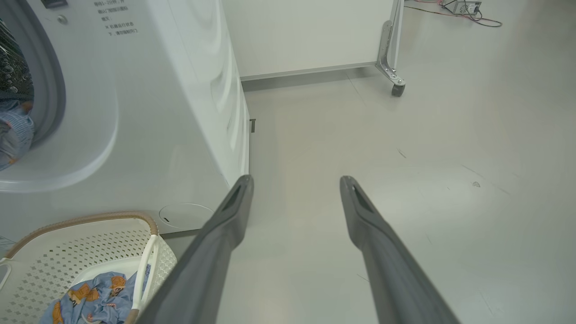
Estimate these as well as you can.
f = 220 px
Determine whether the point at (341, 118) is positioned at a distance of less than 0.6 m from the camera. Return JSON.
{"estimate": false}

how far away is the point at (478, 86) from the camera in this shot
I need it in m. Return JSON.
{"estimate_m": 0.87}

How far from the camera would you say the point at (498, 280) is? I need it in m. Return JSON.
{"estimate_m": 0.39}

Say the depth of the point at (469, 138). I need it in m. Return JSON.
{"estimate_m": 0.66}

Estimate the true distance between the point at (469, 138) and the point at (391, 28). I need it in m. Return JSON.
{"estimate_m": 0.49}

nearer the camera? the point at (189, 26) or the point at (393, 67)
Return JSON.
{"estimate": "point at (189, 26)"}

What's the z-distance of the point at (391, 28) from the camera? I need it in m. Return JSON.
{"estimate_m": 0.83}

